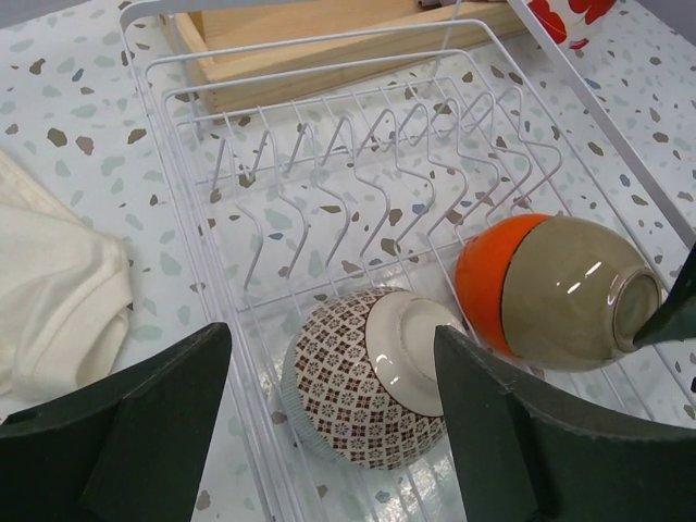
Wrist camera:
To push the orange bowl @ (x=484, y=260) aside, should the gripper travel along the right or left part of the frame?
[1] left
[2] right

2

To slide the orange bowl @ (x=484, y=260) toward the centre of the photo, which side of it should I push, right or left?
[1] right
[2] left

1

